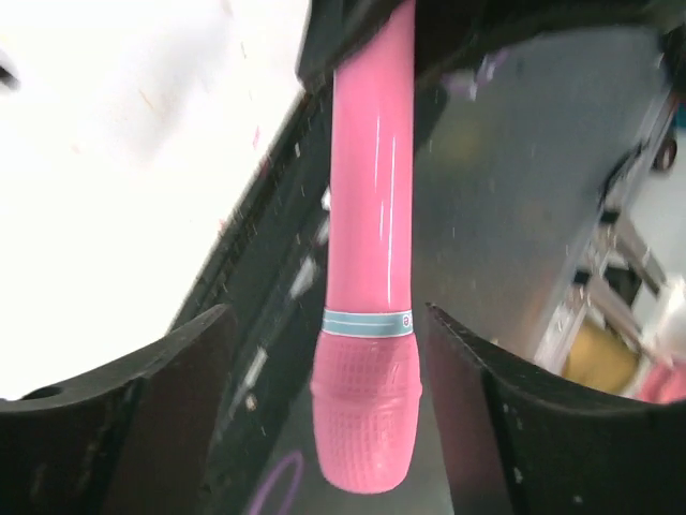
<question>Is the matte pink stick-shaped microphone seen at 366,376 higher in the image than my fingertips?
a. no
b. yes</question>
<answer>a</answer>
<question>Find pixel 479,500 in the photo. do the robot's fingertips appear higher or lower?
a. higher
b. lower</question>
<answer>a</answer>
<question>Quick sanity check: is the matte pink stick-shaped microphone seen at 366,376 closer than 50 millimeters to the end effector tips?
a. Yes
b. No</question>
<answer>a</answer>
